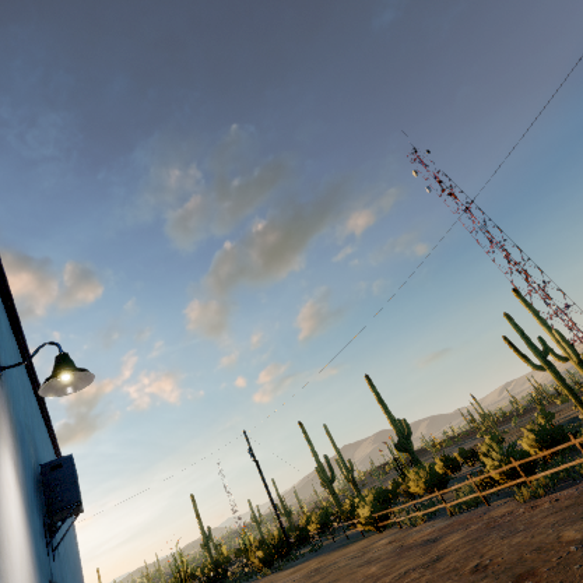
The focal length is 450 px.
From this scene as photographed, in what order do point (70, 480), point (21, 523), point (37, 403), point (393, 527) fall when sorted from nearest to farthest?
point (21, 523) < point (70, 480) < point (37, 403) < point (393, 527)

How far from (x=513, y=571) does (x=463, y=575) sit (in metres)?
1.25

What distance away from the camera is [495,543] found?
33.7 feet

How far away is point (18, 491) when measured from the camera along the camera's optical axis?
12.0 feet

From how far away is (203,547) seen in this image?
232 ft

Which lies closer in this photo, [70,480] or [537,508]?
[70,480]

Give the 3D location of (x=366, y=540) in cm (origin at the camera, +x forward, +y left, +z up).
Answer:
(2540, -342, -1216)

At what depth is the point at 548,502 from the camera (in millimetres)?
12422

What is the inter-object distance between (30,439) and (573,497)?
11.8 meters

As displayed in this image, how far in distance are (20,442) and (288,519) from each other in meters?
87.3

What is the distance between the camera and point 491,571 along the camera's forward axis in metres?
8.14

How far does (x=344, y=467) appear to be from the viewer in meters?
55.3

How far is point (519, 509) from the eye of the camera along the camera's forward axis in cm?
1351

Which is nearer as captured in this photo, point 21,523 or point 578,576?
point 21,523

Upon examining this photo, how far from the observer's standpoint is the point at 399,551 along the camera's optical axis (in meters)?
15.5

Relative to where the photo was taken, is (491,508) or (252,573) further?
(252,573)

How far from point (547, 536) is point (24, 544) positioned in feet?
27.9

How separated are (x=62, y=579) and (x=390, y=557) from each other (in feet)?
36.7

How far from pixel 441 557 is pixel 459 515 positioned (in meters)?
8.23

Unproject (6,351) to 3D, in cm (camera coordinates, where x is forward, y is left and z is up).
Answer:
(433, 294, -59)

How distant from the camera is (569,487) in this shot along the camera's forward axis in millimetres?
13854

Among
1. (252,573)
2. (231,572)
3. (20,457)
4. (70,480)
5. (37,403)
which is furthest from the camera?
(231,572)

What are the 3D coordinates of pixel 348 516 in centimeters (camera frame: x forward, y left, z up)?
(3677, -370, -1610)
